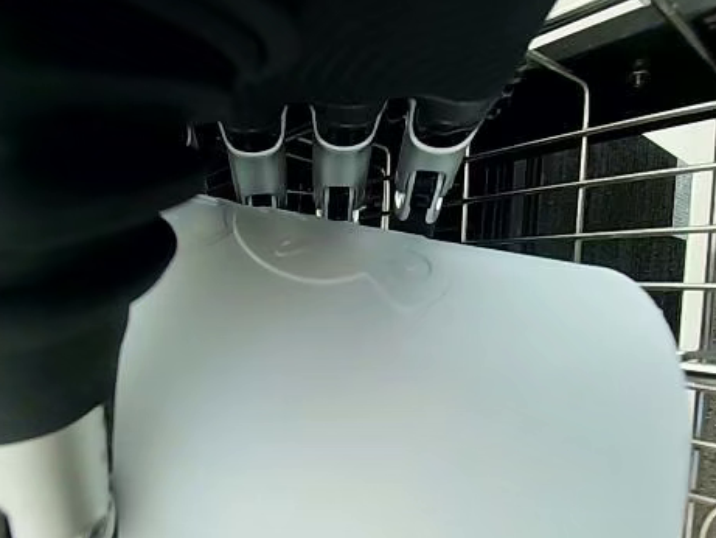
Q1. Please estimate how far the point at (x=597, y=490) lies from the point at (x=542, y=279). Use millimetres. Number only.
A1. 45

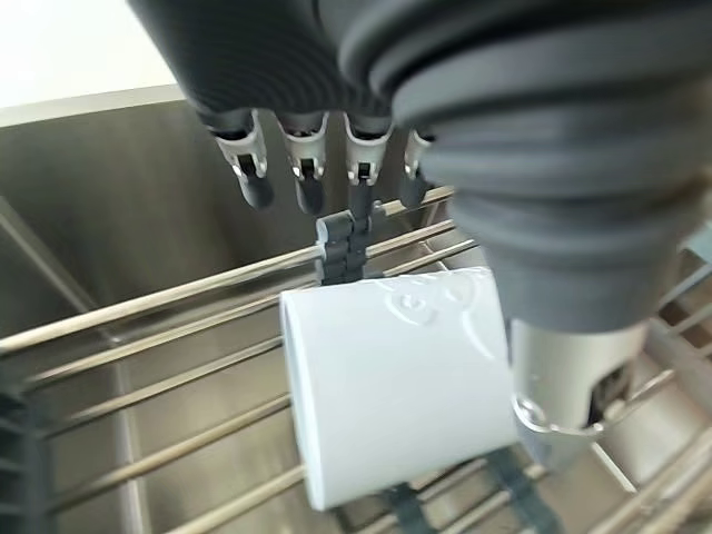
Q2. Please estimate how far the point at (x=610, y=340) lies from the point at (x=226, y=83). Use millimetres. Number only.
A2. 101

